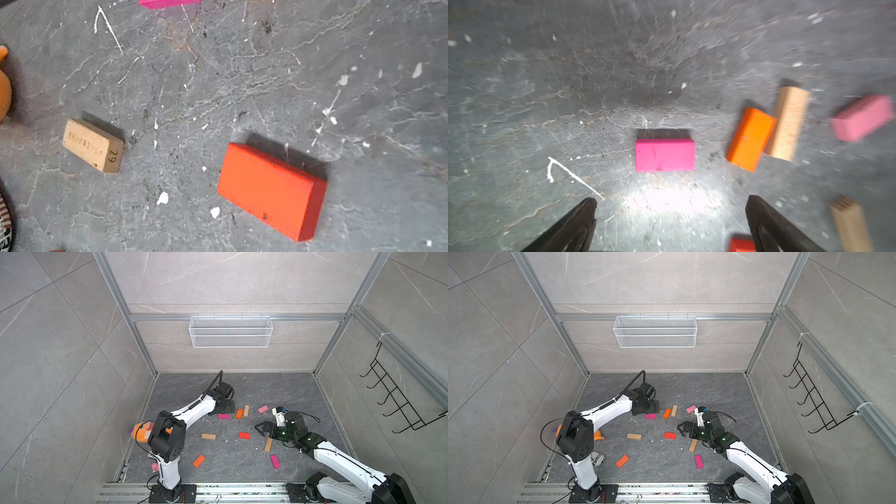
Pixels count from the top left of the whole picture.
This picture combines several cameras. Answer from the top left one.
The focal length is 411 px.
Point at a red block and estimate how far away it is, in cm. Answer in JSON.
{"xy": [272, 190], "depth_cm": 21.7}
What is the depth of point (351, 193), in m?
0.204
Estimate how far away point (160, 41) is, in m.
0.323
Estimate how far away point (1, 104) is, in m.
0.476
